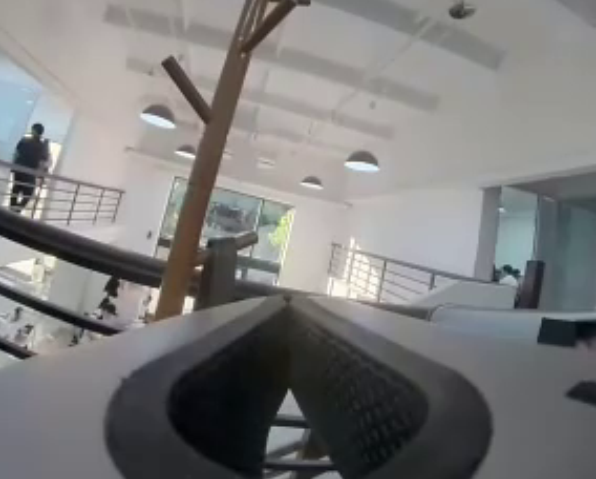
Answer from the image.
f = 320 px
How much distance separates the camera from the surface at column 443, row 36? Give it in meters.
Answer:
Approx. 3.00 meters
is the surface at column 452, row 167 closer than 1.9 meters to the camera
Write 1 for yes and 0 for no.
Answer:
0
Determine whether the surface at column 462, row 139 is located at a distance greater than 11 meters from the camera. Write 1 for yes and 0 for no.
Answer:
0
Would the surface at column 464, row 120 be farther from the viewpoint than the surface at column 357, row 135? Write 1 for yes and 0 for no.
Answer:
0
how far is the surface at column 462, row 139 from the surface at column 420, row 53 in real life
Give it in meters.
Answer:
Approx. 1.53 meters
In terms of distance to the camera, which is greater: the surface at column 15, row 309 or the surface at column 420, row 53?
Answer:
The surface at column 15, row 309
